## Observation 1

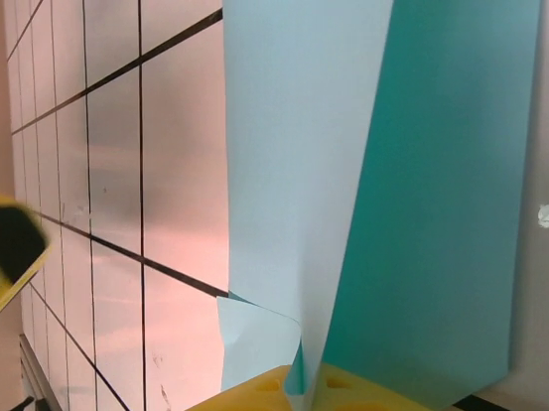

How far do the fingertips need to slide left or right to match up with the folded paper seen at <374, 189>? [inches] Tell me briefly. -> 0.6 inches right.
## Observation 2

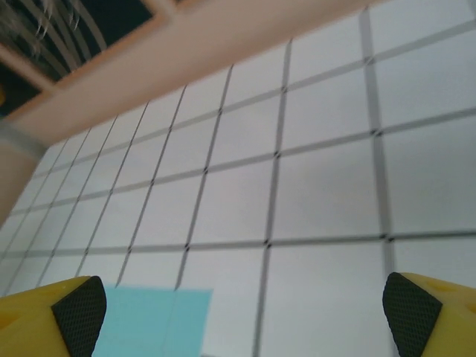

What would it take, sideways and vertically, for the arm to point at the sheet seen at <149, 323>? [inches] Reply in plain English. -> 3.7 inches left and 7.6 inches down to line up with the sheet seen at <149, 323>.
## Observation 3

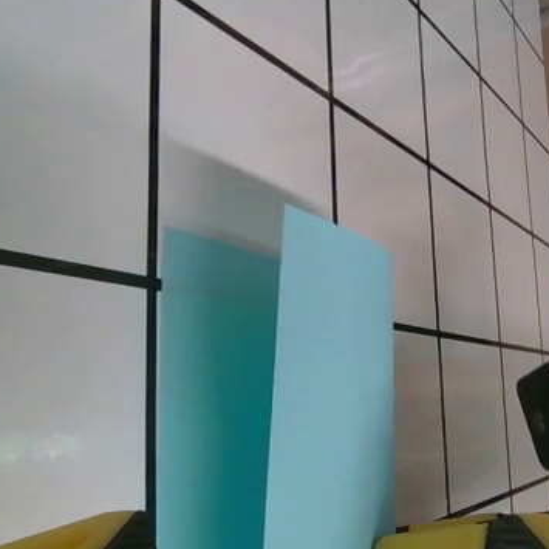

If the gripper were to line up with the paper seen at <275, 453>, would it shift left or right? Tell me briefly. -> Left for the paper seen at <275, 453>.
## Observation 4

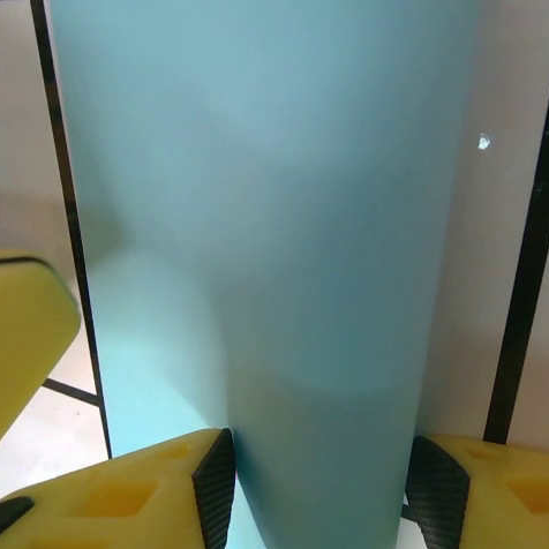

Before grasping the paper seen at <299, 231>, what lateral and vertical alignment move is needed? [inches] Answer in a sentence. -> It needs 0.2 inches left and 1.8 inches up.
